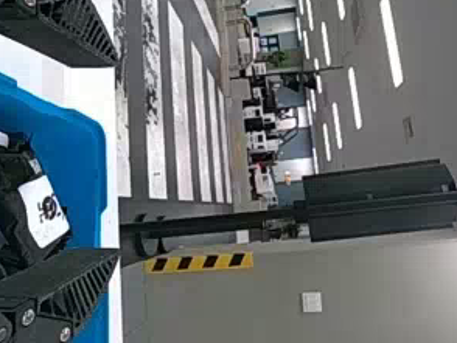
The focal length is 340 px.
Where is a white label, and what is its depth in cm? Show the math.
Pixel: (45, 216)
Endpoints: (29, 182), (55, 240)
Apparent size = √((55 − 29)² + (240 − 182)²) = 64 px
Physical size ≈ 6.7 cm
Distance = focal length × physical size / apparent size = 340 × 6.7 / 64 = 35.6 cm
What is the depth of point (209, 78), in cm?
556.0
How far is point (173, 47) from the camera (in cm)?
376.3
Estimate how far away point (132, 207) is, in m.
2.39
